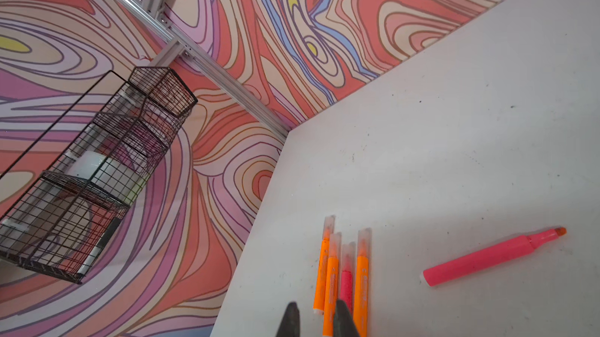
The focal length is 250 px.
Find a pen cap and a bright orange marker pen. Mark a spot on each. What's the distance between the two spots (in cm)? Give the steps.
Pen cap: at (366, 234), depth ~ 34.8 cm
Bright orange marker pen: at (318, 307), depth ~ 33.3 cm
Offset in the image plane ~ 10.9 cm
Depth offset = 34.8 - 33.3 = 1.5 cm
Distance = sqrt(offset in the image plane**2 + depth offset**2) = sqrt(10.9**2 + 1.5**2) = 11.0 cm
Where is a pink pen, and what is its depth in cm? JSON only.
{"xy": [523, 244], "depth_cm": 21.0}
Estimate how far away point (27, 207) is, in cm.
41.9
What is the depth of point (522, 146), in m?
0.27
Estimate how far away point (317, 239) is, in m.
0.43
